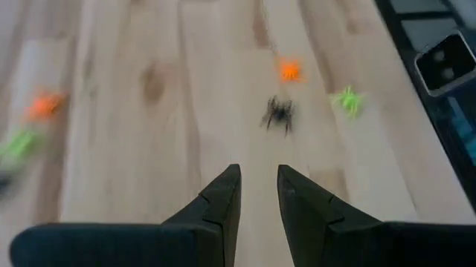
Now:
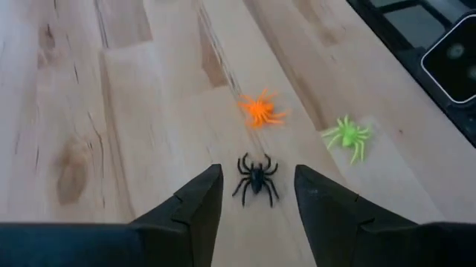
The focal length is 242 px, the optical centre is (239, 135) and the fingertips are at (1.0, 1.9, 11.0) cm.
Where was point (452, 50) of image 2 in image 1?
[437, 55]
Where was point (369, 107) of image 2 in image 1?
[368, 85]
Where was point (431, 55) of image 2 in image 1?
[423, 56]
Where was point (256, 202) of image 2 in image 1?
[276, 131]
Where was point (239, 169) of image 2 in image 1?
[269, 106]
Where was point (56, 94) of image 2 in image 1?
[144, 27]
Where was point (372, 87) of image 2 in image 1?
[374, 71]
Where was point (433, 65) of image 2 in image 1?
[422, 64]
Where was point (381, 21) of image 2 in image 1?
[397, 25]
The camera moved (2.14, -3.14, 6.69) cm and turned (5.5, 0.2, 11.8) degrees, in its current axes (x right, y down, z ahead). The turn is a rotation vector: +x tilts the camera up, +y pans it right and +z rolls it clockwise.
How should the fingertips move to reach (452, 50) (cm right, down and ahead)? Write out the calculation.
Same point in image 1: (437, 55)
Lens distortion: small
Without the rotation = (437, 55) rotated by (-5.5, -0.2, -11.8) degrees = (412, 43)
Disparity in x = 412 - 452 = -40 px
Pixels from centre = 412 - 239 = 173 px
Depth = (focal length * move right - pixels from centre * move ahead) / disparity = (242 * 2.14 - 173 * 6.69) / (-40) = (517.88 - 1157.37) / (-40) = -639.49 / (-40) = 16.0 cm
Right of the camera ≈ 14.3 cm
Down from the camera ≈ -5.7 cm
From the fingertips = (right, down, depth) - fingertips = (14.3, -5.7, 16.0) - (1.0, 1.9, 11.0) = (13.3, -7.6, 5.0) cm
Would the fingertips close on that exact spot? no
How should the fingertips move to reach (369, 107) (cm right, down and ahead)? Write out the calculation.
Same point in image 1: (368, 85)
Lens distortion: small
Without the rotation = (368, 85) rotated by (-5.5, -0.2, -11.8) degrees = (354, 84)
Disparity in y = 84 - 107 = -23 px
Pixels from centre = 84 - 135 = -51 px
Depth = (focal length * move down - pixels from centre * move ahead) / disparity = (242 * (-3.14) - (-51) * 6.69) / (-23) = (-759.88 - (-341.19)) / (-23) = -418.69 / (-23) = 18.2 cm
Right of the camera ≈ 9.9 cm
Down from the camera ≈ -2.2 cm
From the fingertips = (right, down, depth) - fingertips = (9.9, -2.2, 18.2) - (1.0, 1.9, 11.0) = (8.9, -4.1, 7.2) cm
Would the fingertips close on that exact spot? no
